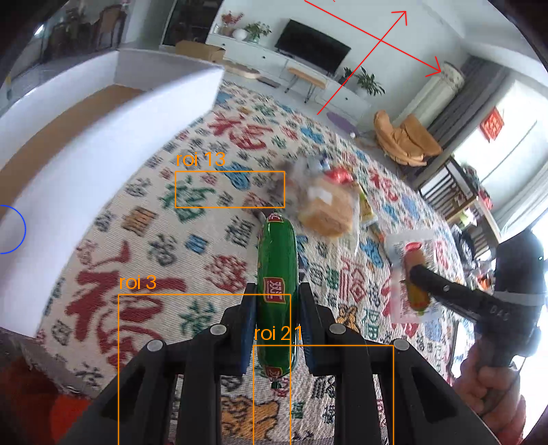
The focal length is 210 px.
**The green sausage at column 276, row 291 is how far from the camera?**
The green sausage at column 276, row 291 sits about 0.117 m away.

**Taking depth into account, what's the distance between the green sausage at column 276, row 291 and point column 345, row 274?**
roughly 0.201 m

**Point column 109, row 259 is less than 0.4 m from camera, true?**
yes

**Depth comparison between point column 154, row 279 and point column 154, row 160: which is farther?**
Point column 154, row 160 is more distant.

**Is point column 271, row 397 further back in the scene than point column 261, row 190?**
no

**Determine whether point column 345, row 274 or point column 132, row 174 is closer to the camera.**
Point column 132, row 174 is in front.

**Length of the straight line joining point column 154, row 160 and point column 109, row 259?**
They're about 0.157 m apart.

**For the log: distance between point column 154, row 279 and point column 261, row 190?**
My estimate is 0.195 m.

